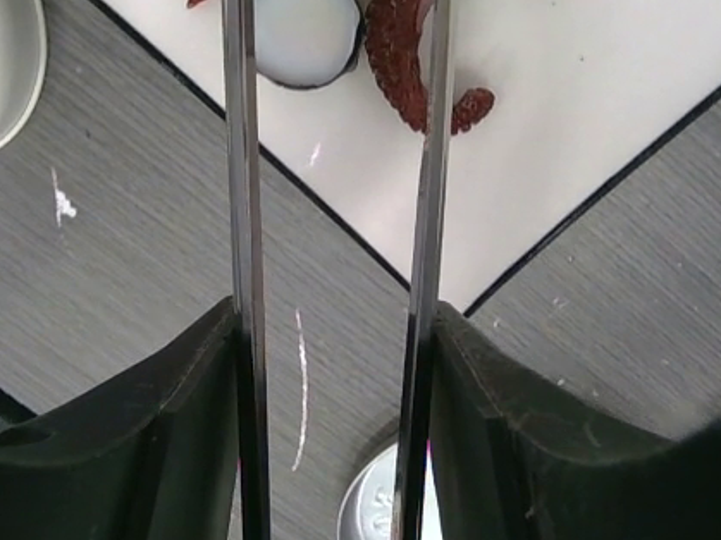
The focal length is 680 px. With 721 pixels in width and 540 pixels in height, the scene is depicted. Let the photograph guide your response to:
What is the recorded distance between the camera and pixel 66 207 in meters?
0.25

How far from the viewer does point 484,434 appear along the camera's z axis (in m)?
0.08

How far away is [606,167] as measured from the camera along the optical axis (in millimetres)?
201

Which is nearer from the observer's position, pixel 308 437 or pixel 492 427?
pixel 492 427

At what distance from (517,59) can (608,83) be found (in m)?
0.03

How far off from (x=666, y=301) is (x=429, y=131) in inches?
4.20

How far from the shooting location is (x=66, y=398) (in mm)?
294

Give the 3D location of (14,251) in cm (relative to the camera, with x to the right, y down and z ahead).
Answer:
(-13.7, -0.7, 26.3)

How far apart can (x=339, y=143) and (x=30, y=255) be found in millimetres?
139

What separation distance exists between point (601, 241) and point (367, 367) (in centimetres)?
9.8

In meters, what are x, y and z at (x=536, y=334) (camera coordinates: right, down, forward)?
(0.064, 0.023, 0.248)

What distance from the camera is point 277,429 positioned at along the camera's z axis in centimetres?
28.5

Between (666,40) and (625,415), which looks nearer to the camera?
(666,40)

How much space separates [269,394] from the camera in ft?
0.91

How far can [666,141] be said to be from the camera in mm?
196

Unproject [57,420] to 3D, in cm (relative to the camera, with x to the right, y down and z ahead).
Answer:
(-3.6, 1.8, 8.0)

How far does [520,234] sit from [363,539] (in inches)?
6.55

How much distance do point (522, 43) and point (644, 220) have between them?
0.07 meters

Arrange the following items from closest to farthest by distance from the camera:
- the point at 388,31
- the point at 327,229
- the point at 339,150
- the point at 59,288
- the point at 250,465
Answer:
the point at 250,465
the point at 388,31
the point at 339,150
the point at 327,229
the point at 59,288

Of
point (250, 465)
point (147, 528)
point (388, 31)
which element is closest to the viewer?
point (147, 528)

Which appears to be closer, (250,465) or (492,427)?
(492,427)

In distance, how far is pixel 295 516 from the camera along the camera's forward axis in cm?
30.7

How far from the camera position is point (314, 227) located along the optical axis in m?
0.24
